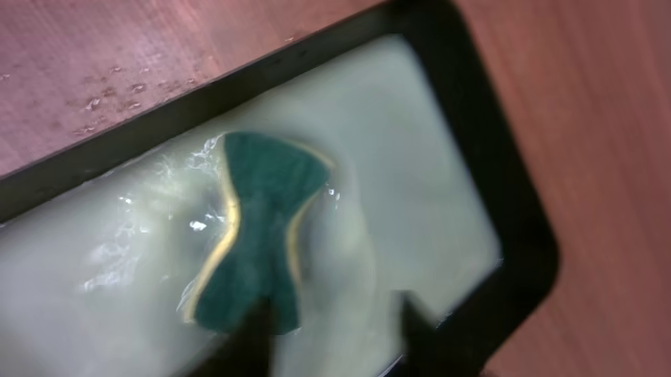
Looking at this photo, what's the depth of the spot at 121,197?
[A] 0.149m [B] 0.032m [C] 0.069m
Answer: A
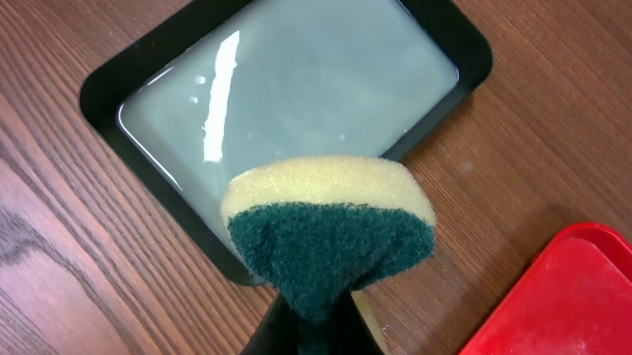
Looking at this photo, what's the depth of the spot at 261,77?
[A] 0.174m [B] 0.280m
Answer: B
